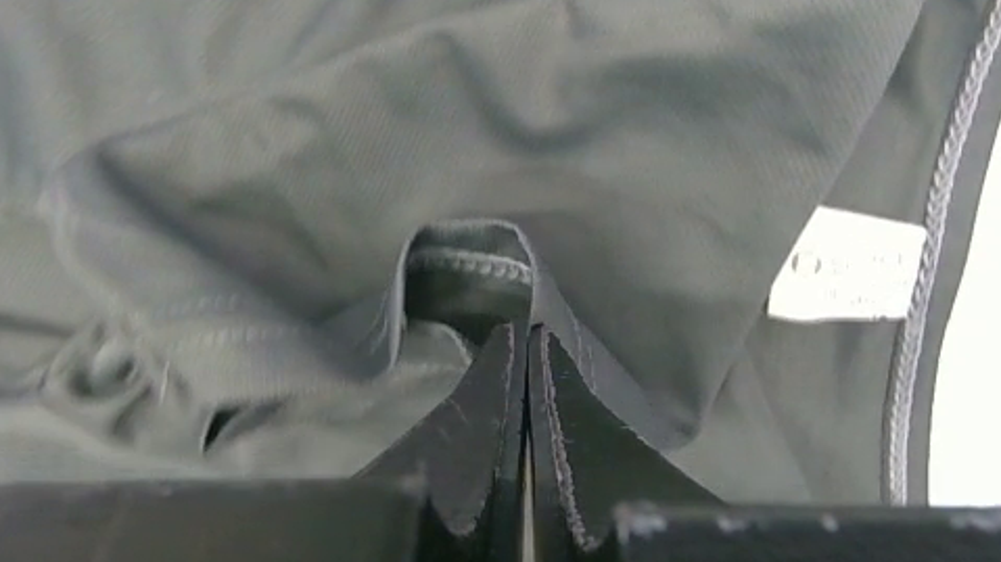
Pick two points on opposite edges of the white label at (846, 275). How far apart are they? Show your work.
Physical span ~ 2.5 cm
Endpoints: (837, 320), (859, 213)
Span in the image = sqrt((859 - 837)**2 + (320 - 213)**2) = 109 px
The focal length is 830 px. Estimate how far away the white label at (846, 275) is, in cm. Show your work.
Depth = focal length * physical span / span in the image = 830 * 2.5 / 109 = 19.0 cm
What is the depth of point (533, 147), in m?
0.176
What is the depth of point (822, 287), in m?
0.185
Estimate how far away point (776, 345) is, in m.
0.189
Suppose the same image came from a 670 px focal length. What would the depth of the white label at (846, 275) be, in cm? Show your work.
Depth = focal length * physical span / span in the image = 670 * 2.5 / 109 = 15.4 cm
